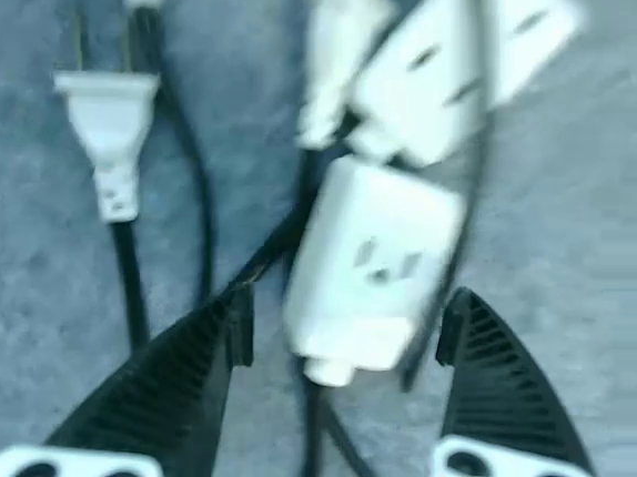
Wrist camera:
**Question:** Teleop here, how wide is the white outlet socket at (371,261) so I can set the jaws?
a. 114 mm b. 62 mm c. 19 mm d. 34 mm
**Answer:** d. 34 mm

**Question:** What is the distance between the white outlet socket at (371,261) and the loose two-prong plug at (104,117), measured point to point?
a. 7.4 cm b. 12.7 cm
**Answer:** a. 7.4 cm

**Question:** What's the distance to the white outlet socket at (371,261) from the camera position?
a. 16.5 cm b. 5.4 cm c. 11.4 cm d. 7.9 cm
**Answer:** c. 11.4 cm

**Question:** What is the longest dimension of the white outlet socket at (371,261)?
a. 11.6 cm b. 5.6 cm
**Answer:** b. 5.6 cm

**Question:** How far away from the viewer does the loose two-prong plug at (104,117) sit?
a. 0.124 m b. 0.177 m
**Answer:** a. 0.124 m

